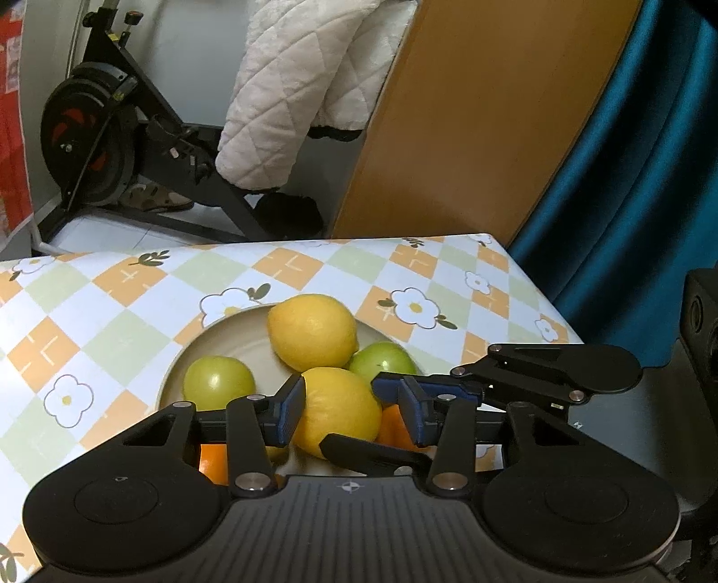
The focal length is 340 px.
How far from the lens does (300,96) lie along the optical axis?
0.508m

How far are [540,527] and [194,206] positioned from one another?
1.302m

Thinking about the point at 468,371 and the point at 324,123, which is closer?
the point at 468,371

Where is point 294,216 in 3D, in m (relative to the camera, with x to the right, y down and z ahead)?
(-0.188, -0.294, 1.093)

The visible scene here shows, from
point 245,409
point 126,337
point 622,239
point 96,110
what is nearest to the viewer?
point 245,409

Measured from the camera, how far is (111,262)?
26.3 centimetres

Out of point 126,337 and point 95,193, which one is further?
point 95,193

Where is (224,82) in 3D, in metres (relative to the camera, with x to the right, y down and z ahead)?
(-0.412, -0.727, 0.869)

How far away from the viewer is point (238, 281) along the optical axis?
29.8 cm

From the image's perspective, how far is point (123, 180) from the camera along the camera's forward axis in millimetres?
823

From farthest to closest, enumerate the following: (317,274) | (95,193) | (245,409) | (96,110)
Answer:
(95,193)
(96,110)
(317,274)
(245,409)

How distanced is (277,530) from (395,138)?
510 millimetres

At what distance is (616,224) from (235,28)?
112.7cm

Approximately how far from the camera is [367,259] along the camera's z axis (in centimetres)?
38.0

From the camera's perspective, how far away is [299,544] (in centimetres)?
4.2

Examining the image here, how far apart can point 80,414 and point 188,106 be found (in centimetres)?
113.6

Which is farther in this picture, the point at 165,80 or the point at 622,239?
the point at 165,80

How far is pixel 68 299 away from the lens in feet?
0.713

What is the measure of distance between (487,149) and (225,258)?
413 millimetres

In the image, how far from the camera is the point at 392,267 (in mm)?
382

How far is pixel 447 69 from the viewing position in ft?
1.218

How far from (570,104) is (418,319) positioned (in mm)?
429

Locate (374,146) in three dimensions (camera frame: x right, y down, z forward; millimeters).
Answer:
(37, -241, 473)
